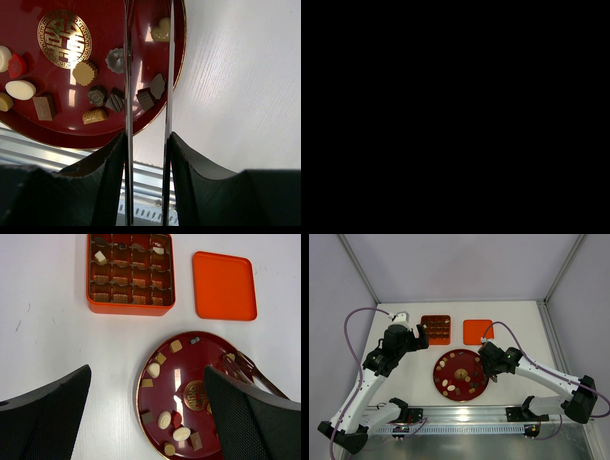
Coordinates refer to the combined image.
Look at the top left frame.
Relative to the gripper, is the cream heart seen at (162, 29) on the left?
No.
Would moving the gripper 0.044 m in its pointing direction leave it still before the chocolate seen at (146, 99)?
Yes.
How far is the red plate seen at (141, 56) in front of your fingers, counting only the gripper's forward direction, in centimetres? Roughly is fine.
12
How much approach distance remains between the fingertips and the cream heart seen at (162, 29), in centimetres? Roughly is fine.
13
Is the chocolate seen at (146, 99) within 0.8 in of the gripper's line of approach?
No.
